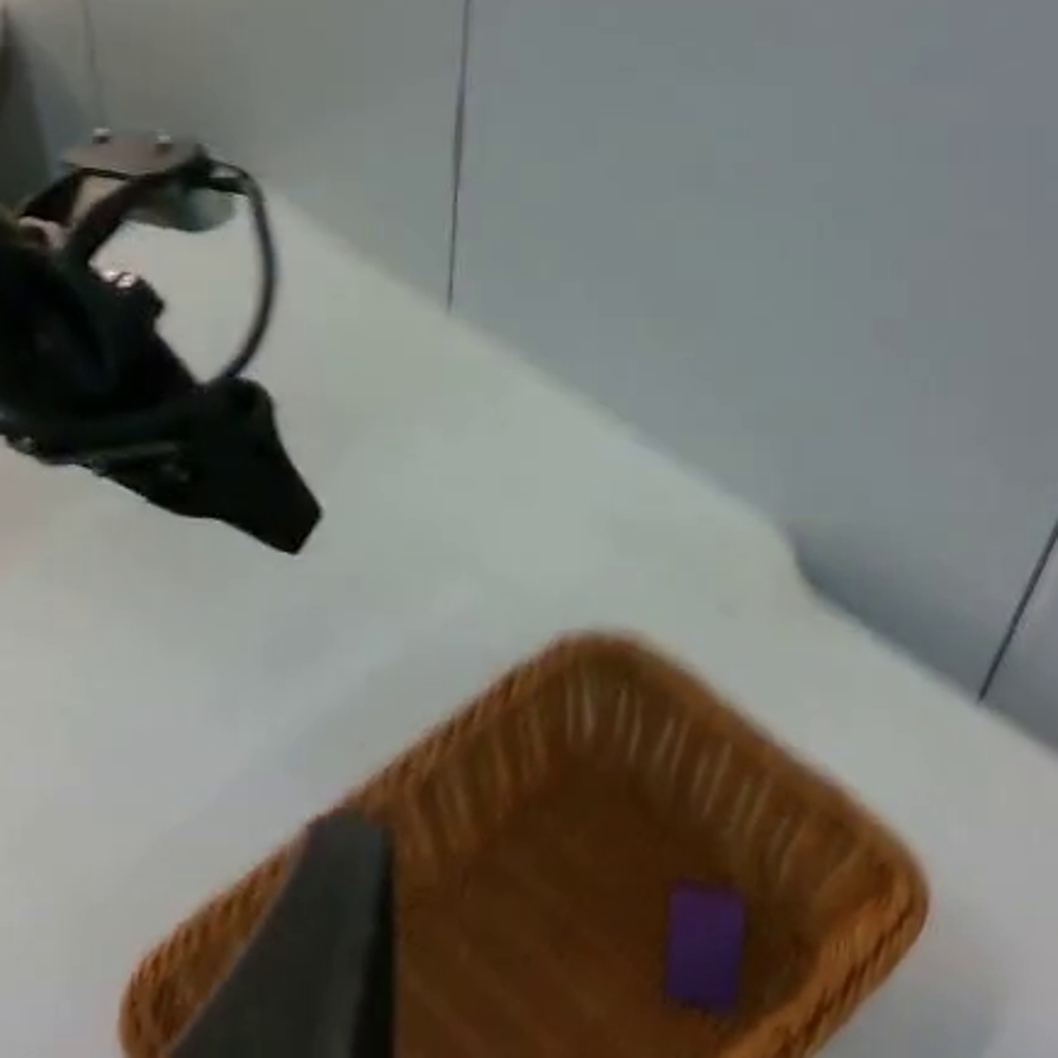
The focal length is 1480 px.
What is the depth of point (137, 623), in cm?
80.6
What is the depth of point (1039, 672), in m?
0.76
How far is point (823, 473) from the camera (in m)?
0.81
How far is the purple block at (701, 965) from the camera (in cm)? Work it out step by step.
Physical size ≈ 4.9 cm
Edges: (697, 1006), (710, 890)
Size in pixels = √((710 - 697)² + (1006 - 890)²) = 117 px
Depth = focal length · physical size / size in pixels = 1480 · 4.9 / 117 = 62.0 cm
